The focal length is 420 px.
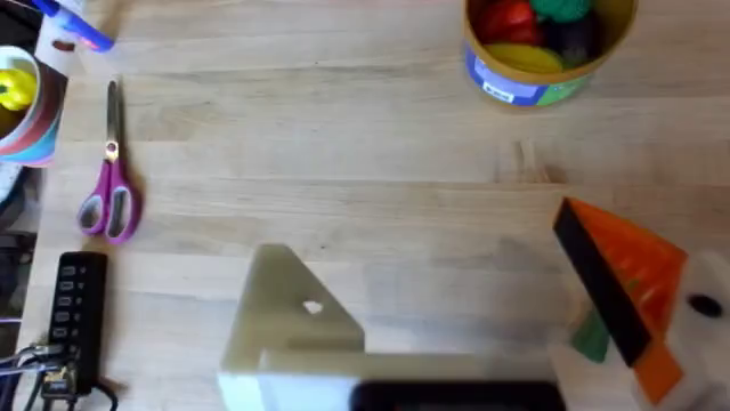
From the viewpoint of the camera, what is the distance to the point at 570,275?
0.414m

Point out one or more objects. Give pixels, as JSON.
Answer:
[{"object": "holder", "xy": [290, 325]}]

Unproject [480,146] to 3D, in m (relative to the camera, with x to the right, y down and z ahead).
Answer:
(0.133, -0.071, 0.466)

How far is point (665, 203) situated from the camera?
0.415 m

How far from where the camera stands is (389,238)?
1.498 ft

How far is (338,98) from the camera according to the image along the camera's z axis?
1.700 feet

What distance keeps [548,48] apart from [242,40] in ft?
1.283

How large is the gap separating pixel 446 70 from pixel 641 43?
216 mm

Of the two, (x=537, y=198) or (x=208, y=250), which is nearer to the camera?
(x=537, y=198)

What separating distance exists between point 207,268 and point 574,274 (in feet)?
1.311

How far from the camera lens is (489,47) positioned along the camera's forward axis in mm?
422

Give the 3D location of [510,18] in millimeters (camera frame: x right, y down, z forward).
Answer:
(149, -191, 417)

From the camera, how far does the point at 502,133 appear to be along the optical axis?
1.530ft

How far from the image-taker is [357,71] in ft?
1.722

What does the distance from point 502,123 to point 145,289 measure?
458mm

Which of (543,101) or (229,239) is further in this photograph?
(229,239)

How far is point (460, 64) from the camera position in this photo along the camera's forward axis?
0.500 meters

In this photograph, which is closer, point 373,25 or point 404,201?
point 404,201
